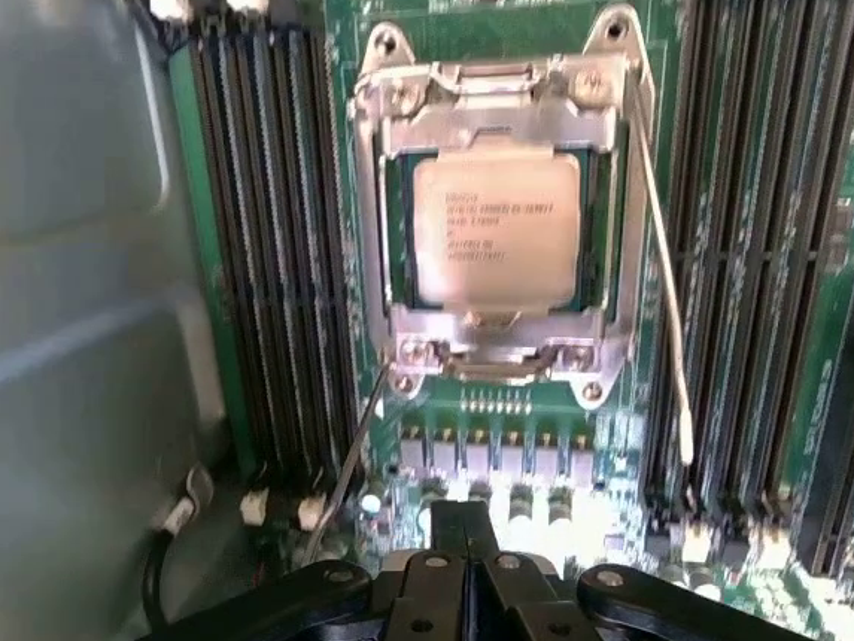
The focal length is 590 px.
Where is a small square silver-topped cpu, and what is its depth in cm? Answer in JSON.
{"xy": [495, 209], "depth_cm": 15.3}
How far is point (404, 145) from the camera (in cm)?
15.3
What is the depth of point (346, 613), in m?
0.10
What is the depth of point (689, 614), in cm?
9.0
